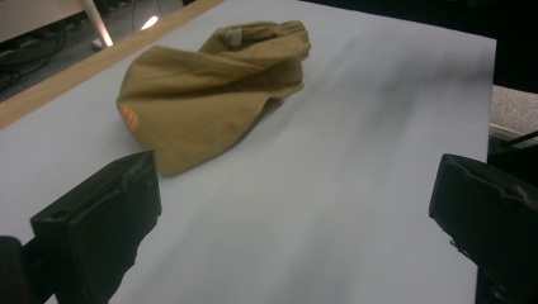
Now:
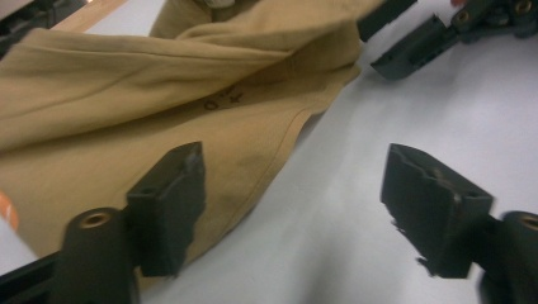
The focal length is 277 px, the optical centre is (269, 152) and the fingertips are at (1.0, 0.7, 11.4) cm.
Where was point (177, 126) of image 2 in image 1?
[206, 97]
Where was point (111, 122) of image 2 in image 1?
[181, 88]
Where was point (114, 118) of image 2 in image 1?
[183, 87]
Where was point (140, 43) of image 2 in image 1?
[201, 56]
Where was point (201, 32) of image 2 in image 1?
[225, 54]
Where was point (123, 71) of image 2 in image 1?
[190, 67]
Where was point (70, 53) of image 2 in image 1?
[170, 57]
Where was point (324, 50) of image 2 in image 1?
[284, 72]
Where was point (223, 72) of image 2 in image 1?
[234, 73]
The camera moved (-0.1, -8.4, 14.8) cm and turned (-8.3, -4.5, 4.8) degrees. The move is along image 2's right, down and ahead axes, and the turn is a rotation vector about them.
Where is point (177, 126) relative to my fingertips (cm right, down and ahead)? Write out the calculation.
In image 1: (206, 97)
Lens distortion: small
Corrected for the turn = (206, 97) rotated by (8.3, 4.5, -4.8) degrees = (220, 60)
Shift in y = 60 - 126 = -66 px
Pixels from centre = 60 - 152 = -92 px
Depth = (focal length × move down - pixels from centre × move ahead) / shift = (277 × (-8.4) - (-92) × 14.8) / (-66) = (-2326.8 - (-1361.6)) / (-66) = -965.2 / (-66) = 14.6 cm
Right of the camera = (x - centre x) × depth / focal length = (177 - 269) × 14.6 / 277 = -4.8 cm
Down from the camera = (y - centre y) × depth / focal length = (126 - 152) × 14.6 / 277 = -1.4 cm
From the fingertips = (right, down, depth) - fingertips = (-4.8, -1.4, 14.6) - (1.0, 0.7, 11.4) = (-5.8, -2.1, 3.2) cm
Between the fingers? no
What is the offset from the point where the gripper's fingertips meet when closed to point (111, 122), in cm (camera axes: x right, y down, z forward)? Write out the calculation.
In image 1: (181, 88)
Lens distortion: small
Corrected for the turn = (181, 88) rotated by (8.3, 4.5, -4.8) degrees = (194, 53)
Shift in x = 194 - 111 = 83 px
Pixels from centre = 194 - 269 = -75 px
Depth = (focal length × move right - pixels from centre × move ahead) / shift = (277 × (-0.1) - (-75) × 14.8) / 83 = (-27.7 - (-1110)) / 83 = 1082.3 / 83 = 13.0 cm
Right of the camera = (x - centre x) × depth / focal length = (111 - 269) × 13.0 / 277 = -7.4 cm
Down from the camera = (y - centre y) × depth / focal length = (122 - 152) × 13.0 / 277 = -1.4 cm
From the fingertips = (right, down, depth) - fingertips = (-7.4, -1.4, 13.0) - (1.0, 0.7, 11.4) = (-8.4, -2.1, 1.6) cm
Between the fingers? no
